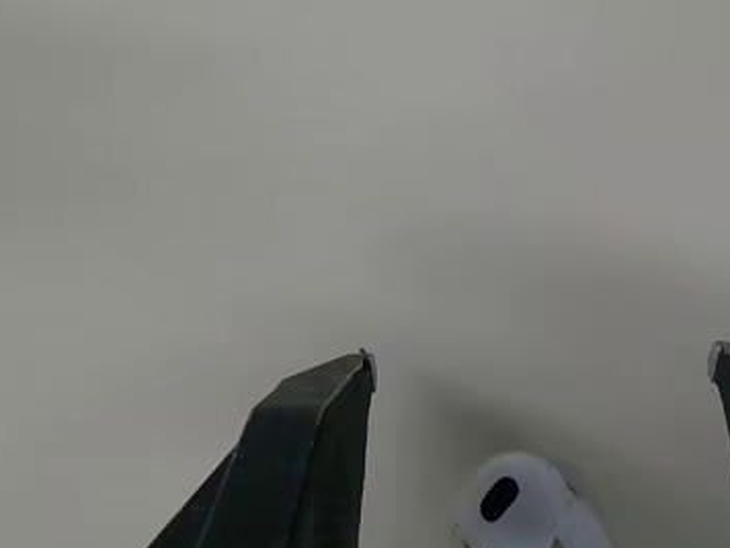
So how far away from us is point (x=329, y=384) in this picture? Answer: 8.4 cm
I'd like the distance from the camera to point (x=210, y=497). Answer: 7.0 cm
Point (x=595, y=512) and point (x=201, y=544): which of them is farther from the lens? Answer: Point (x=595, y=512)
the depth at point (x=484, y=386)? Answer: 11.8 cm
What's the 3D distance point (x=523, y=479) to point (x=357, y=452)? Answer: 2.9 cm
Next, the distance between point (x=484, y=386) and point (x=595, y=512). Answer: 2.4 cm
